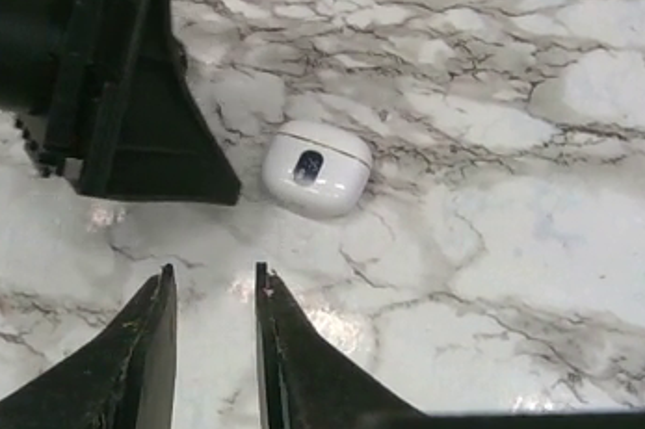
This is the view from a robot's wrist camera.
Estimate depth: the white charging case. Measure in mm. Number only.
363
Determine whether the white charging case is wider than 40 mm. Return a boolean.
True
